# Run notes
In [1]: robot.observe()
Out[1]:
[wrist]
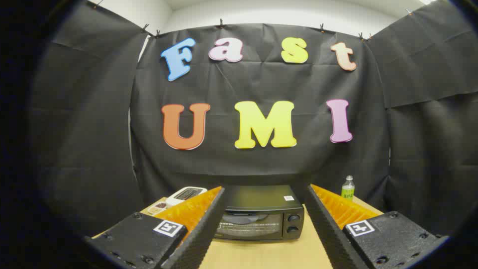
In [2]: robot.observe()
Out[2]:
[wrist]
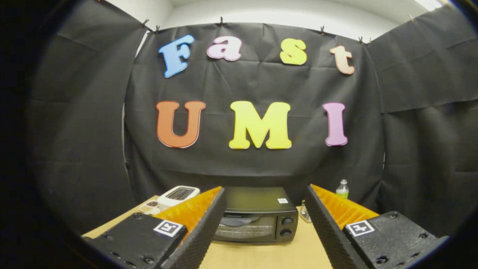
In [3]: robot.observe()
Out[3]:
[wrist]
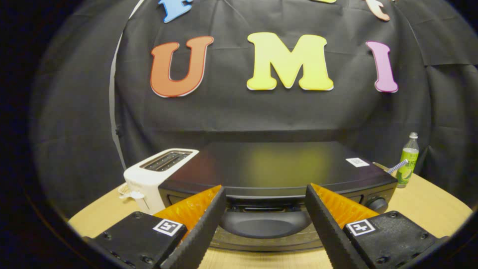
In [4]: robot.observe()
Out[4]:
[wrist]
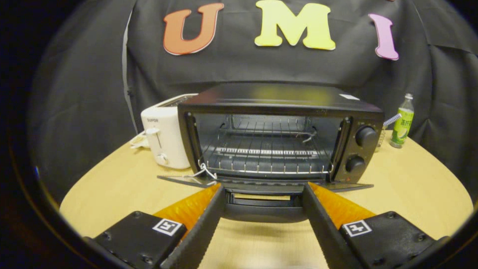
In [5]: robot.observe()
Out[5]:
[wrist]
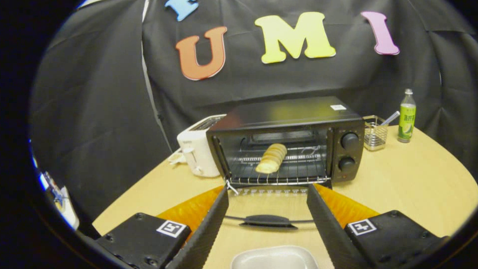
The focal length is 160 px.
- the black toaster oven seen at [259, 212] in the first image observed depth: 16.8 inches
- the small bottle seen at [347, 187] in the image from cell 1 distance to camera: 21.2 inches
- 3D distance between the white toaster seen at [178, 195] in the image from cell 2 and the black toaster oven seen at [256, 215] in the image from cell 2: 13.6 inches
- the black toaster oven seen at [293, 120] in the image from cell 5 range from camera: 11.6 inches
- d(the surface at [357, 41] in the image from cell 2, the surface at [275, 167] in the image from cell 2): 59.8 inches
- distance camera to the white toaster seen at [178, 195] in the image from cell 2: 23.0 inches
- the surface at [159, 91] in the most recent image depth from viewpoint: 34.9 inches
